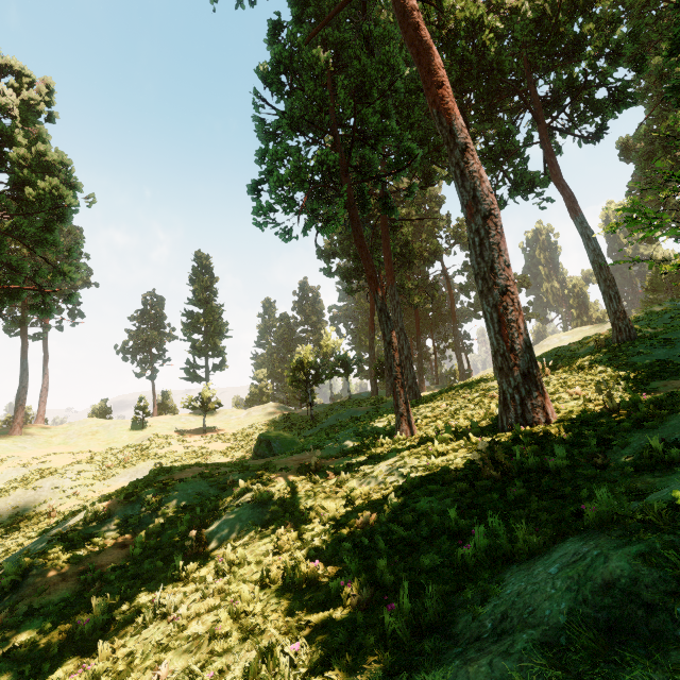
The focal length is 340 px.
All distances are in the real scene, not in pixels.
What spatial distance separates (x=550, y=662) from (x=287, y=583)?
5.00 meters

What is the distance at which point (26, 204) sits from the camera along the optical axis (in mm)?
17391

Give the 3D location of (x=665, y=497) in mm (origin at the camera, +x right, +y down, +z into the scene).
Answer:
(3212, 1556, 3354)

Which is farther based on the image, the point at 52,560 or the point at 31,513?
the point at 31,513

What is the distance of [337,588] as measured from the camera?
5.07 metres

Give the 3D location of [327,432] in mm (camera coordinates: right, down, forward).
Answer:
(-798, 6071, 22203)

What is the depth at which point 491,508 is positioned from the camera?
596cm

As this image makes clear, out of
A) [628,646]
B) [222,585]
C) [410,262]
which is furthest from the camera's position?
[410,262]

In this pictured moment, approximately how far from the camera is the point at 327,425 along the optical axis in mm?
26781

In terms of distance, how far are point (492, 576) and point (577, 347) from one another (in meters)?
20.5

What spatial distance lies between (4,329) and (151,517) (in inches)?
1745

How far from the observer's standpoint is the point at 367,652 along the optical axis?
3566mm

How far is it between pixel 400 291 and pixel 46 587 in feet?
108

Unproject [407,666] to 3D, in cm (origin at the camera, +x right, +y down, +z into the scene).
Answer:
(61, 295, 307)

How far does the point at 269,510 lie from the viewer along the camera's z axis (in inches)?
374

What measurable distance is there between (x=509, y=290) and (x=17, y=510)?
28.0 meters

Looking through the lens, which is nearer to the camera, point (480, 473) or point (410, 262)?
point (480, 473)

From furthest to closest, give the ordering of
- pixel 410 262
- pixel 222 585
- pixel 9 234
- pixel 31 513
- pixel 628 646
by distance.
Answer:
pixel 410 262 → pixel 31 513 → pixel 9 234 → pixel 222 585 → pixel 628 646

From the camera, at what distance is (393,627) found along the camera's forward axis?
3438 mm

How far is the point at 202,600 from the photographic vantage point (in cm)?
665

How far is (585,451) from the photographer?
21.6 ft

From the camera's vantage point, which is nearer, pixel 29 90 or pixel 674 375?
pixel 674 375

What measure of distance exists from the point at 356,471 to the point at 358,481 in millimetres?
828
